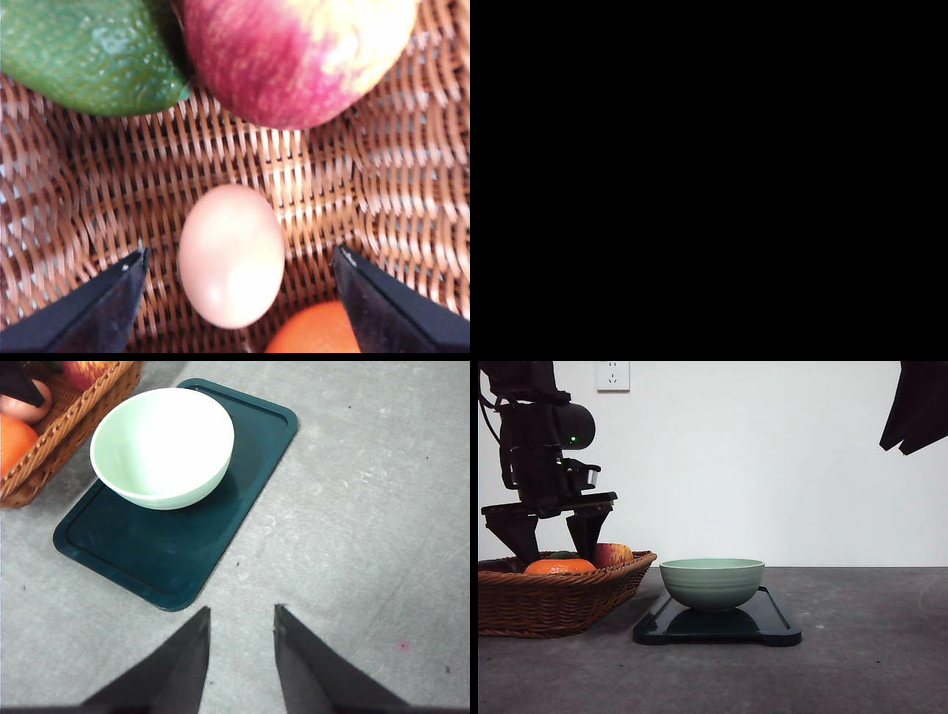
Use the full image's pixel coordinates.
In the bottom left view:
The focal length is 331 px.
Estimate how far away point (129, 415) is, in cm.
33.4
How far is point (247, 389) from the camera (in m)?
0.422
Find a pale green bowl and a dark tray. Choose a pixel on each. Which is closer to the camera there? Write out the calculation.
Pale green bowl: pixel (162, 445), depth ≈ 35.7 cm
Dark tray: pixel (176, 556), depth ≈ 32.2 cm
Comparison: 32.2 < 35.7
Closer to the camera: dark tray
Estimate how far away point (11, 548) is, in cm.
33.8
